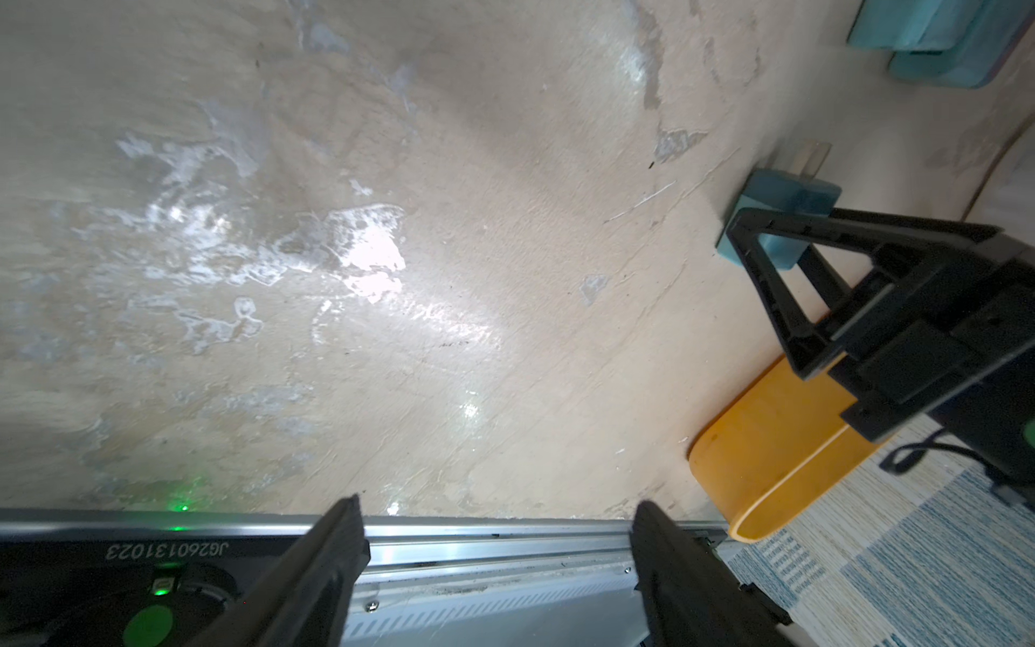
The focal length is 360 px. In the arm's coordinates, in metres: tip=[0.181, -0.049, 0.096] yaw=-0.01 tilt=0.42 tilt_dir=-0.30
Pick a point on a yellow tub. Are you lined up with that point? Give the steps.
Yellow tub: at (774, 452)
Where the gripper would land: (429, 331)
Offset right in the picture ≈ 0.252 m
Offset up in the picture ≈ -0.151 m
Picture right, in the arm's axes = (cos(yaw), sin(yaw)) = (cos(-0.01), sin(-0.01)) = (1.000, -0.010)
Picture up, in the arm's axes = (-sin(yaw), cos(yaw)) = (0.010, 1.000)
Move = offset right × picture right + offset up × picture up = 0.252 × (1.000, -0.010) + (-0.151) × (0.010, 1.000) = (0.250, -0.154) m
New position = tip + move = (0.181, -0.049) + (0.250, -0.154) = (0.431, -0.203) m
Distance to move = √(0.250² + (-0.154)²) = 0.294 m
Lined up (within 0.02 m)? 0.294 ≥ 0.02, so no
